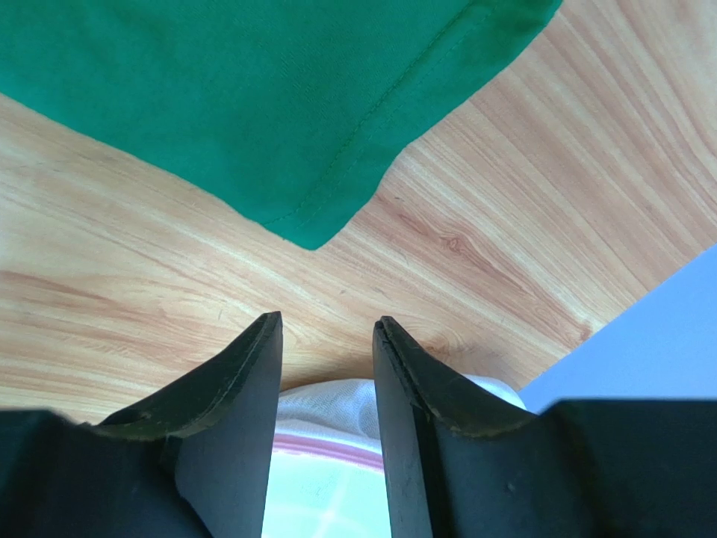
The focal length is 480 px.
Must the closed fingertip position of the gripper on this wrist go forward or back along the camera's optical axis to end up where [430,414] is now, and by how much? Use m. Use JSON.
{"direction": "back", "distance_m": 0.076}

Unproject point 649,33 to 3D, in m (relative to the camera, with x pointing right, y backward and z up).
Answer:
(0.101, -0.172, 0.082)

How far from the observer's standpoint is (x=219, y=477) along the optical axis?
0.07 meters

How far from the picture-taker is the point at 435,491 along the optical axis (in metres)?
0.06

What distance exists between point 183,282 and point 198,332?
2.9 cm

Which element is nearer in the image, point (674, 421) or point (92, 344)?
point (674, 421)

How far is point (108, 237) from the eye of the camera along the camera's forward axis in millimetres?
156

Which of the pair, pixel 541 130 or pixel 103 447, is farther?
pixel 541 130

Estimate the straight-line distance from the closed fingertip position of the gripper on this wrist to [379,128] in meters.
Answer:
0.07

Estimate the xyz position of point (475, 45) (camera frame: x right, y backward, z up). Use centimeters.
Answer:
(3.6, -14.9, 6.8)

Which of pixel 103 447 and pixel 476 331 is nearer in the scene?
pixel 103 447

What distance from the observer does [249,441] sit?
86mm

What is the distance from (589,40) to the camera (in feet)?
0.55

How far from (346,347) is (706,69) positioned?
186 mm

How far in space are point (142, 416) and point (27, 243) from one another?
11.2cm

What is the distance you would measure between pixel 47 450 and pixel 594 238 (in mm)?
250

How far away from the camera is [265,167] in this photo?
154 mm

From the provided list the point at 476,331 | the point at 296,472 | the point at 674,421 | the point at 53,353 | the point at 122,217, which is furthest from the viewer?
the point at 476,331

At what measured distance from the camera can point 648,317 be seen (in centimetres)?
31.1

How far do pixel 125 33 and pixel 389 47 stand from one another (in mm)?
73

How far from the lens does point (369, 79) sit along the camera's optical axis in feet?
0.48

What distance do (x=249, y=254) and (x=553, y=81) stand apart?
125mm

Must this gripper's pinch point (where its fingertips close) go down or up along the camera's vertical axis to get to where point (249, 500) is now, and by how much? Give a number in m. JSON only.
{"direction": "down", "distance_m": 0.026}

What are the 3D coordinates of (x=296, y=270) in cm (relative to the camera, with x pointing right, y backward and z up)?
(-2.5, -19.3, -0.1)

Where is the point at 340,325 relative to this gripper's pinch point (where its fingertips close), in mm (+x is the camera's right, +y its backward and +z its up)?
(2, -75, -10)

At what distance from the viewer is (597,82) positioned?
7.06 inches

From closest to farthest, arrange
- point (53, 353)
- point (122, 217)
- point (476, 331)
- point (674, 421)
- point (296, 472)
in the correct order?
point (674, 421) < point (122, 217) < point (53, 353) < point (296, 472) < point (476, 331)
